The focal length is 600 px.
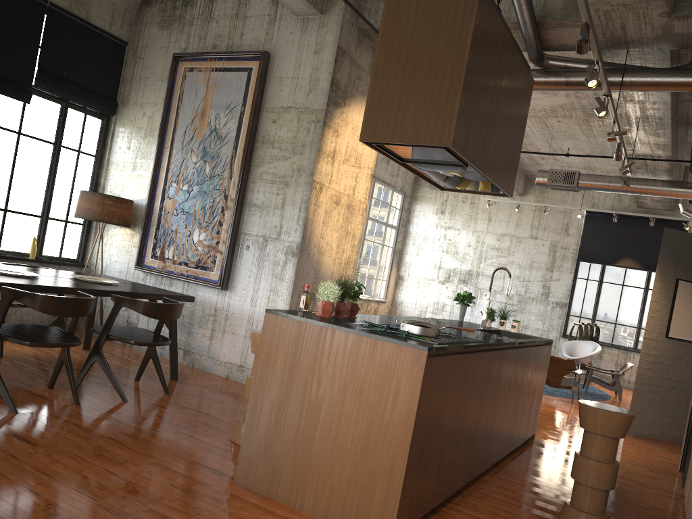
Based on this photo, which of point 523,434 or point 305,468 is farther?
point 523,434

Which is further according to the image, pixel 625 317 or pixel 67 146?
pixel 625 317

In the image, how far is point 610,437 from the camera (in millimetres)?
4449

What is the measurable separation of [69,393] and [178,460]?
185cm

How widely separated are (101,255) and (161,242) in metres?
0.92

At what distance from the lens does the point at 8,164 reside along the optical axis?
7882 millimetres

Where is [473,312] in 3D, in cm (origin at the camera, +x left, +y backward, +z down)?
(-374, -1760, 99)

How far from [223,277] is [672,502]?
554 centimetres

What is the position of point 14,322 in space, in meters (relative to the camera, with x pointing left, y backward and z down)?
(4.54, -8.21, 0.60)

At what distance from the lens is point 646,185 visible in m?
11.8

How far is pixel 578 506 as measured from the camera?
4.51 m

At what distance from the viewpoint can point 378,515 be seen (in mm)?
3711

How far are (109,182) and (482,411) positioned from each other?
6.71 m

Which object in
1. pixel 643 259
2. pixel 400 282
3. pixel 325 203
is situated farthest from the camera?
pixel 400 282

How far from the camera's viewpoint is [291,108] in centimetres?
752

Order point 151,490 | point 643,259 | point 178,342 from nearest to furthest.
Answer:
point 151,490, point 178,342, point 643,259

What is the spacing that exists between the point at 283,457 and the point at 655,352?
697 cm

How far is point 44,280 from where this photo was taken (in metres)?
5.86

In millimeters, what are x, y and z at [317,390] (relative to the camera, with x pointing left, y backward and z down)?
(191, -3988, 746)

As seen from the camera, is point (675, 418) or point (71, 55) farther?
point (675, 418)

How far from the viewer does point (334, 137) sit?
7.55 meters

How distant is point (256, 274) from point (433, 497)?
410cm

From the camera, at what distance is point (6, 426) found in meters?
4.53
